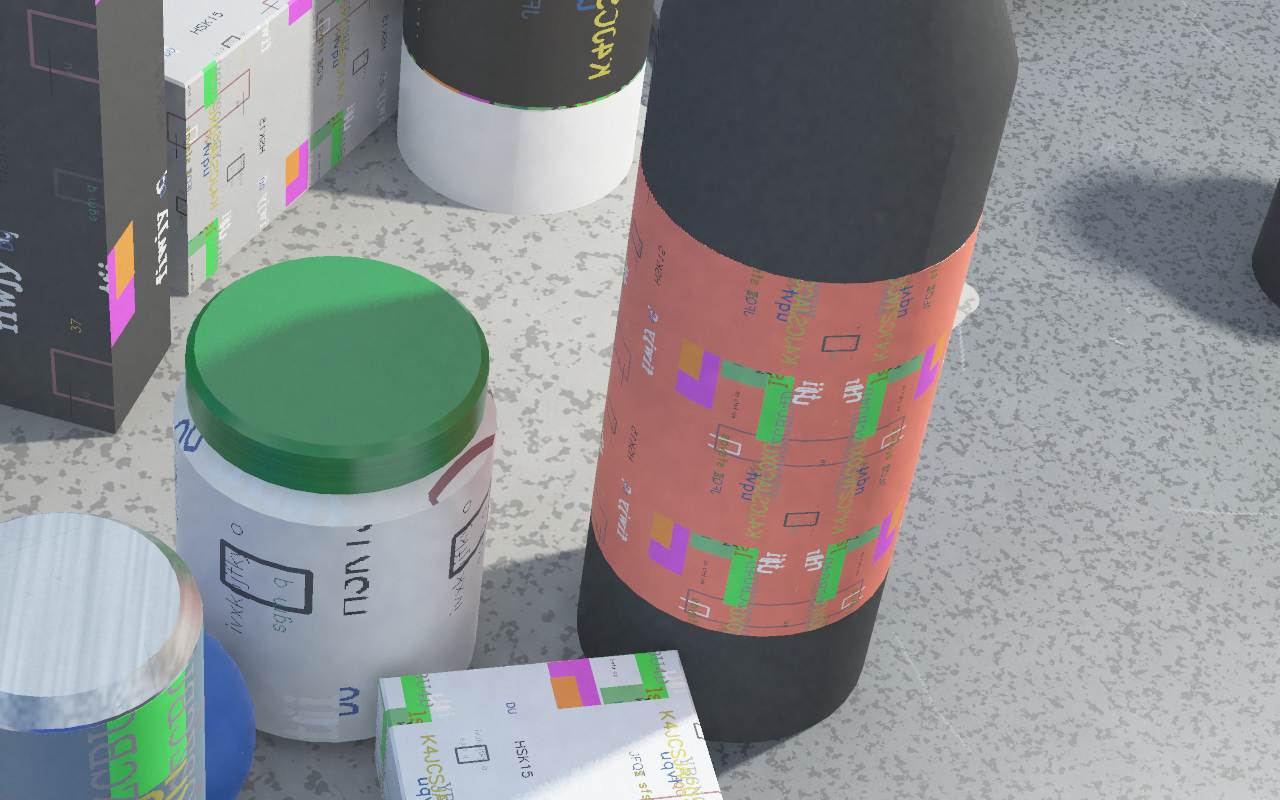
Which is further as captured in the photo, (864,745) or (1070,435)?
(1070,435)

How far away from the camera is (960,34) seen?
1.590 feet

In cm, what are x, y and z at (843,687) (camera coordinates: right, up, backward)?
(5.1, -7.3, -61.6)

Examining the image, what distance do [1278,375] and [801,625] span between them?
0.23m

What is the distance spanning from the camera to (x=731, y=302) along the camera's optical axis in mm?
517

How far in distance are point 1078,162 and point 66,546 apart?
0.45 metres

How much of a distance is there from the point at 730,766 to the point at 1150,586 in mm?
139

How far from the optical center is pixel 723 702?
23.56 inches

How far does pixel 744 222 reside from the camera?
50.3cm

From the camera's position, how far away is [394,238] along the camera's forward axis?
0.74m

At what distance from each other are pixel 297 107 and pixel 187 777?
30.7 cm

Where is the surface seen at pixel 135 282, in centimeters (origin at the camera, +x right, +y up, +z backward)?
(-13.4, 3.1, -64.8)

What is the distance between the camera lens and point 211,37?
2.221 feet

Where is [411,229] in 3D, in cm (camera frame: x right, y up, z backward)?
(-7.0, 5.2, -74.4)

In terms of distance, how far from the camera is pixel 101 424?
66.2 cm

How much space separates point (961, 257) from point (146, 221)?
233 millimetres

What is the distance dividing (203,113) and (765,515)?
21.8 centimetres

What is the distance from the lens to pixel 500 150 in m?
0.74

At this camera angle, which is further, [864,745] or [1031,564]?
[1031,564]

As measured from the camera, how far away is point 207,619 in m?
0.57

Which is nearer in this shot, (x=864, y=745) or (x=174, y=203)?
(x=864, y=745)
